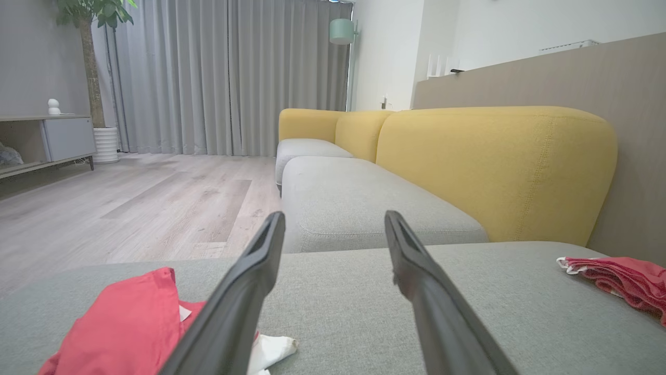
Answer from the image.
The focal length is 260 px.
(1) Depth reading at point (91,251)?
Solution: 102.5 centimeters
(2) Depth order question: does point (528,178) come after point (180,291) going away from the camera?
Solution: Yes
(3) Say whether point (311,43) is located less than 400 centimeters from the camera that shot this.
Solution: Yes
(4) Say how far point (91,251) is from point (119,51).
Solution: 299.3 centimeters
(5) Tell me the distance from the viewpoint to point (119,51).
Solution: 280.5 centimeters
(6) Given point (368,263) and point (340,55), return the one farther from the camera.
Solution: Point (340,55)
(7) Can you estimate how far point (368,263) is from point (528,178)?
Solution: 54.8 centimeters
